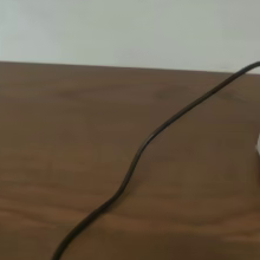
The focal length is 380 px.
### In terms of depth, which comes first from the camera: the spot at (124, 56) or the spot at (235, 153)?
the spot at (235, 153)

### How far away from the viewer does the spot at (1, 113) sit?
0.477 metres

### please estimate depth for the spot at (149, 194)
0.361 metres

### From where this photo was taken, how far away is the spot at (60, 235)?
0.315 metres

### For this image, determine the depth of the spot at (146, 117).
0.481 metres

